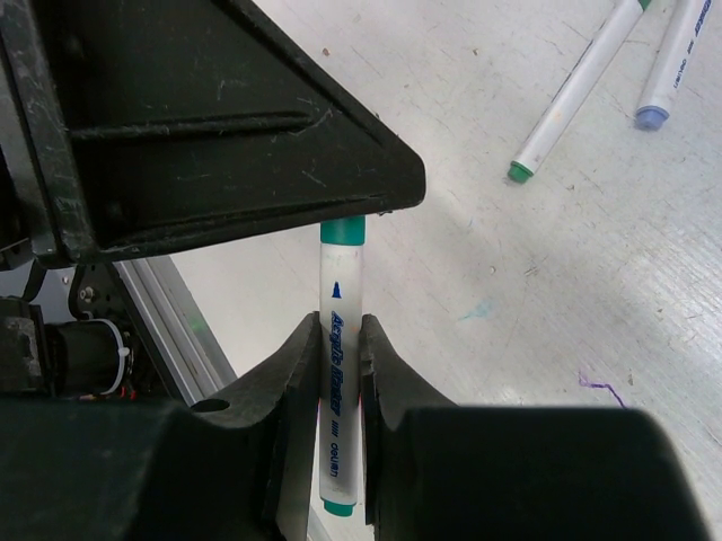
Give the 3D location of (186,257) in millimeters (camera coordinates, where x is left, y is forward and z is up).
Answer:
(144, 363, 16)

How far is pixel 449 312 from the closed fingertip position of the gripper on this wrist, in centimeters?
11.1

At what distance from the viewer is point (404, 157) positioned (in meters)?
0.111

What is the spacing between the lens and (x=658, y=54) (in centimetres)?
19.7

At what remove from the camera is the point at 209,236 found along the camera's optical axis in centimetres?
9.2

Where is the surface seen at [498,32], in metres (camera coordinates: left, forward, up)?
(-0.074, 0.239, 0.134)

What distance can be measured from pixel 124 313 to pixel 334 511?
0.329m

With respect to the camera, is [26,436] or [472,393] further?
[472,393]

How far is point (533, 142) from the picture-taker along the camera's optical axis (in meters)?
0.217

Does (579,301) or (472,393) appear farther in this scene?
(472,393)

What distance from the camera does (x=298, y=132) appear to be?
0.100 m

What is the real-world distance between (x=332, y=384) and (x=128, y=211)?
73mm

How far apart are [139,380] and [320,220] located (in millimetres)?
343

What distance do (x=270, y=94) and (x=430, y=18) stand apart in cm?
20.8

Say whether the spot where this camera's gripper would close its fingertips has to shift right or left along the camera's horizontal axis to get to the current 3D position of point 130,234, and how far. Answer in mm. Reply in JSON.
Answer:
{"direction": "left", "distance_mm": 39}

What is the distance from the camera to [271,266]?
0.315 meters

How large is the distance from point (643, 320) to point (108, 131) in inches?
8.50

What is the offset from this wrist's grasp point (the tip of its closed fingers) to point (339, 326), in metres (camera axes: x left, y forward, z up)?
(0.000, -0.021, 0.002)

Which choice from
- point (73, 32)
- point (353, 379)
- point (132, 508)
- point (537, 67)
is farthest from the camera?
point (537, 67)

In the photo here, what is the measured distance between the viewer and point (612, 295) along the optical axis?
0.206m

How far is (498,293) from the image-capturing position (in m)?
0.233

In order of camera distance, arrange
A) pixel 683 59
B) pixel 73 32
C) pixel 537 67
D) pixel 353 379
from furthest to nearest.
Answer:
pixel 537 67
pixel 683 59
pixel 353 379
pixel 73 32

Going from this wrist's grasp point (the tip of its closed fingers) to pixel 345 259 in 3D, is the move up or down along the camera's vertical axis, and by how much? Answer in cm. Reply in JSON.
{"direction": "up", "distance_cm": 2.1}

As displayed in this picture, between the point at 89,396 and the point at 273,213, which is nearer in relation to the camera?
the point at 273,213

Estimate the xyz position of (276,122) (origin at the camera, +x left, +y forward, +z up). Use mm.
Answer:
(18, 96, 34)

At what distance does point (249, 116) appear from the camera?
9.4cm

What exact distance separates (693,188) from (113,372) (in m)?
0.411
